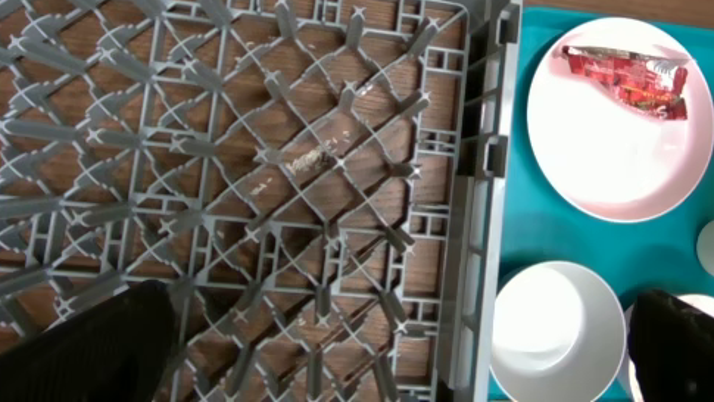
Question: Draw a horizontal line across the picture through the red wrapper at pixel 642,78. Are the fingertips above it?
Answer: No.

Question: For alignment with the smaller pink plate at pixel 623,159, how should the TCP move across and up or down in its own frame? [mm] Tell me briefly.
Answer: Shift 206 millimeters to the right and 143 millimeters down.

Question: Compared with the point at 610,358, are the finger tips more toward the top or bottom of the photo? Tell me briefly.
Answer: The finger tips are nearer the top of the photo than the point at 610,358.

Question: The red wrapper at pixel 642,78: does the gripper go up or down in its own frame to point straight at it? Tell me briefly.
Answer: You'd move down.

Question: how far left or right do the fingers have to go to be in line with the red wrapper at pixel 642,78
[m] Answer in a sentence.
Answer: For the fingers to line up with the red wrapper at pixel 642,78, the hand should shift 0.22 meters to the right.

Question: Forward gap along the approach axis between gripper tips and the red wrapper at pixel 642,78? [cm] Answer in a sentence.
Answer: Along where the gripper points, the separation between its tips and the red wrapper at pixel 642,78 is 34 centimeters.

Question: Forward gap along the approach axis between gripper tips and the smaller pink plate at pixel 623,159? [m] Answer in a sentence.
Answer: Depth-wise, along the approach, the smaller pink plate at pixel 623,159 lies in front of the fingers by 0.32 meters.

